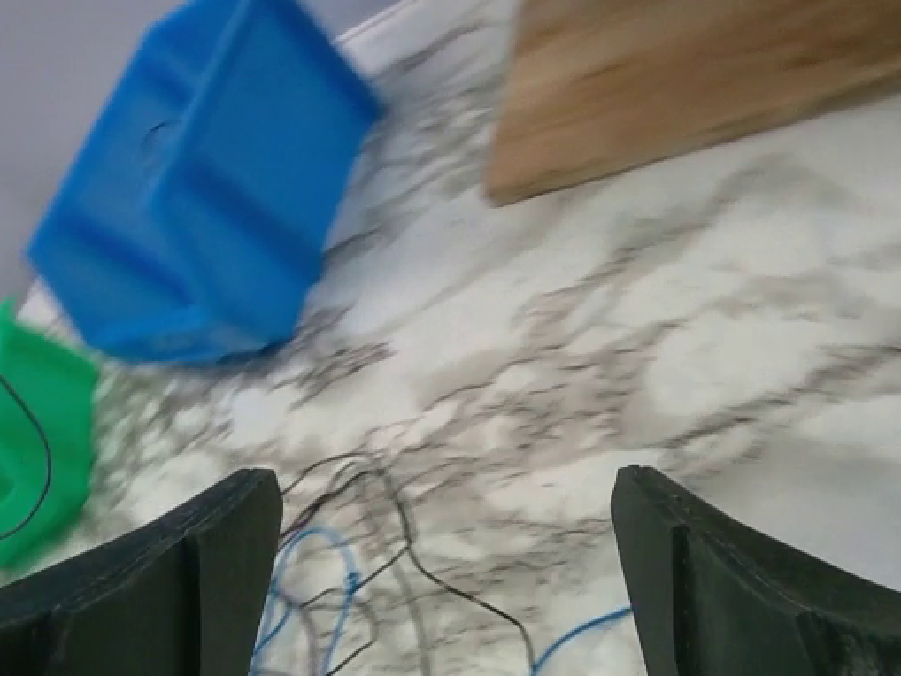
[request] When the wooden board near column 643, row 62 is dragged toward the photo's centre, which side of it leads, right or left?
A. left
B. right
[reply] A
[request] Is a left pan the correct fix for the blue bin near column 179, row 238 being off-centre?
A. no
B. yes
[reply] B
